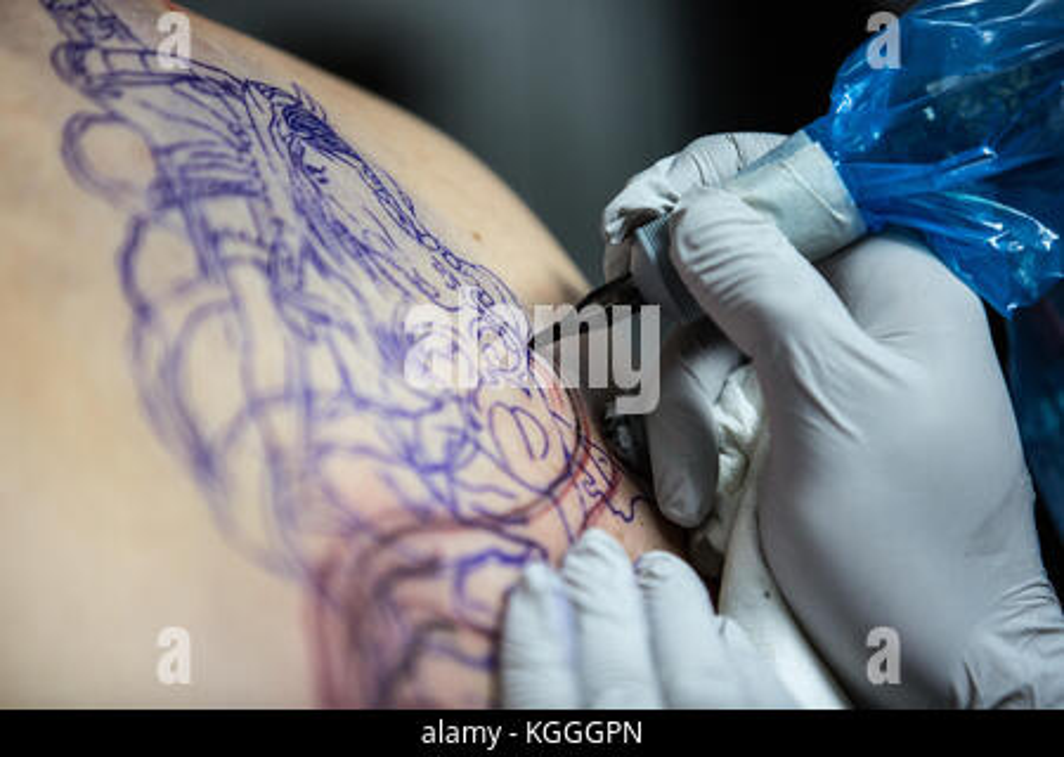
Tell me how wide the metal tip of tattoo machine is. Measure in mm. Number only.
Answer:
9
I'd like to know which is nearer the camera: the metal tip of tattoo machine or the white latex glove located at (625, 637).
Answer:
white latex glove
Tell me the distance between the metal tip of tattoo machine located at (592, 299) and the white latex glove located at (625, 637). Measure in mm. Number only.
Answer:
99
